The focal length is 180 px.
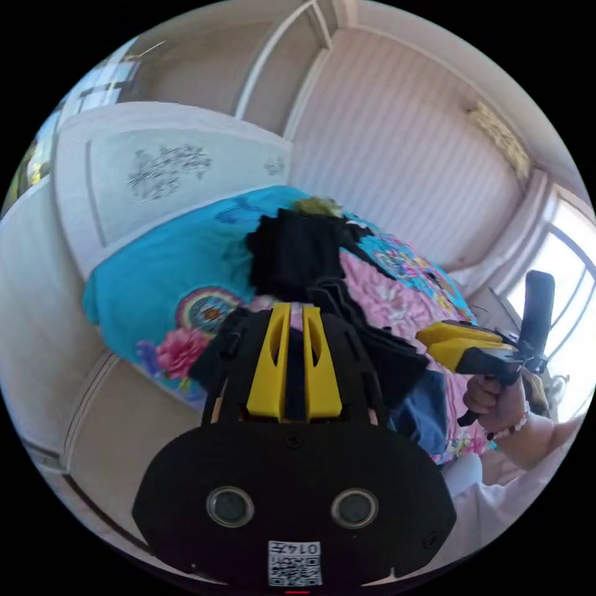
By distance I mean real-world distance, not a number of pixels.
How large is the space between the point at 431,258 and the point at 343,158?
199.2 centimetres

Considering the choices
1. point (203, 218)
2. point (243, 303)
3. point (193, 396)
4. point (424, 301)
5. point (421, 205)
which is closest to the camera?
point (193, 396)

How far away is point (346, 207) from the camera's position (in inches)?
87.01

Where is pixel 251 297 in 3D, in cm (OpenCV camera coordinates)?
(-17.2, -2.8, 59.8)

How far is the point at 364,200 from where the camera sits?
2083mm

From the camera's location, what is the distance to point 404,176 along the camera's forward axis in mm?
1678

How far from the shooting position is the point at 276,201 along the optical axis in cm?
145.1

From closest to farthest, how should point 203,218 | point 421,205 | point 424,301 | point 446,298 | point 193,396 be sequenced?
1. point 193,396
2. point 203,218
3. point 424,301
4. point 446,298
5. point 421,205

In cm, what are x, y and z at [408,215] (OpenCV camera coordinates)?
(152.7, -125.5, 200.5)

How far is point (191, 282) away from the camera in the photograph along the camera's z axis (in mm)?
552

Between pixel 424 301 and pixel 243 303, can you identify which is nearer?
pixel 243 303

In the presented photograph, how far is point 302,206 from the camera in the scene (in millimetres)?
1417

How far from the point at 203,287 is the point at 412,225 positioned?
8.860ft

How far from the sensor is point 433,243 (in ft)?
6.949

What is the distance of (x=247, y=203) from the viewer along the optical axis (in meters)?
1.187

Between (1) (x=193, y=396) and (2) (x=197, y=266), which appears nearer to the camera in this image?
(1) (x=193, y=396)

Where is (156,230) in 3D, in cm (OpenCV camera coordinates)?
(-67.7, -35.0, 61.5)

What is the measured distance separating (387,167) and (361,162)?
0.356 m

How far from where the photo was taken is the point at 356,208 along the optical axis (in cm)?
218.7

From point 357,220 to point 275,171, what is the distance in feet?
3.887

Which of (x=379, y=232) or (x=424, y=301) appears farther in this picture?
(x=379, y=232)

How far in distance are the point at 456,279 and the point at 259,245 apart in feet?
9.779

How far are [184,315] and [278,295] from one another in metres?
0.318
